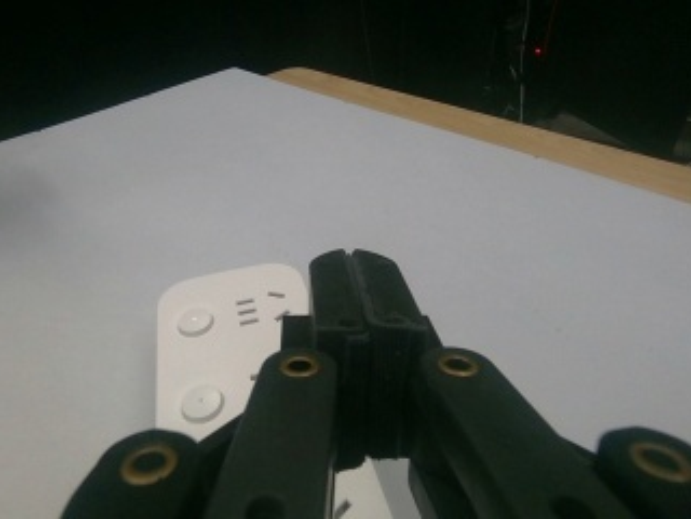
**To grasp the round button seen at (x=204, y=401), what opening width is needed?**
Approximately 1.4 centimeters.

